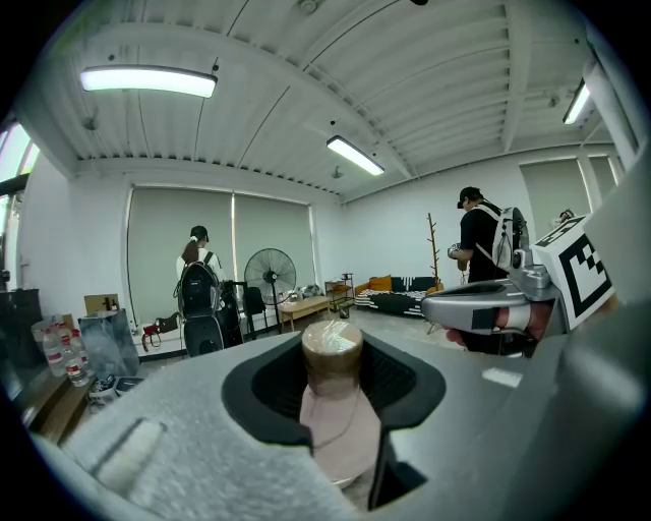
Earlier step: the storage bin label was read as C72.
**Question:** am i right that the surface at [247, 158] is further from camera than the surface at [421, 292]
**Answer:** no

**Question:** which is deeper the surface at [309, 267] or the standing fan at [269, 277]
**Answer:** the surface at [309, 267]

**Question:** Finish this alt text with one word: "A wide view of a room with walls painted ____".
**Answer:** White

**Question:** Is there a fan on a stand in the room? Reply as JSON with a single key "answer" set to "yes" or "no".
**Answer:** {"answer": "yes"}

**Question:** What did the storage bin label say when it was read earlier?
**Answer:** It said C72.

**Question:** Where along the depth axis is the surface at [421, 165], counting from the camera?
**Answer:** around 2.47 metres

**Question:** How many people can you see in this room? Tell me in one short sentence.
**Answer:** There are two people in the room.

